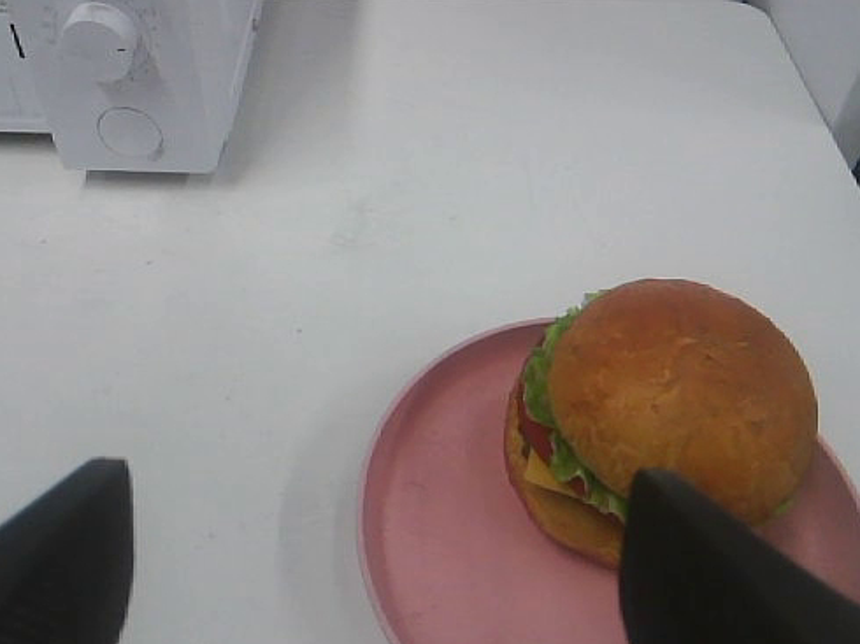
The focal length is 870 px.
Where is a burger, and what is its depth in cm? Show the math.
Location: (667, 411)
Edges: (506, 458), (808, 372)
Apparent size = √((808 - 506)² + (458 - 372)²) = 314 px
Real size ≈ 12.2 cm
Distance from the camera = focal length × real size / apparent size = 870 × 12.2 / 314 = 33.8 cm
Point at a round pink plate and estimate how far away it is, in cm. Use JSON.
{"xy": [457, 560], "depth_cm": 36.9}
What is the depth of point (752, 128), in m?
0.580
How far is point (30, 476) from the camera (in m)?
0.406
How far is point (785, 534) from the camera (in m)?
0.377
